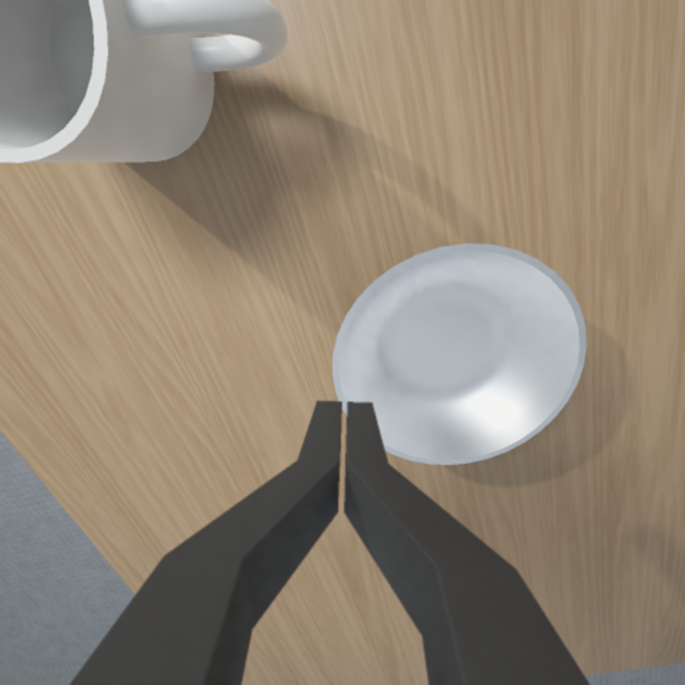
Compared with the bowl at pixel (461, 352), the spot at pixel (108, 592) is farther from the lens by one hundred thirty-five centimetres.
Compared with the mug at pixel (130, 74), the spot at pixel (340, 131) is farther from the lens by six centimetres.
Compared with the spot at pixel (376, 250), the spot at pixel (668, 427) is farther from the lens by four centimetres.
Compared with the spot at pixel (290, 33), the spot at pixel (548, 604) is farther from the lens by fifteen centimetres.
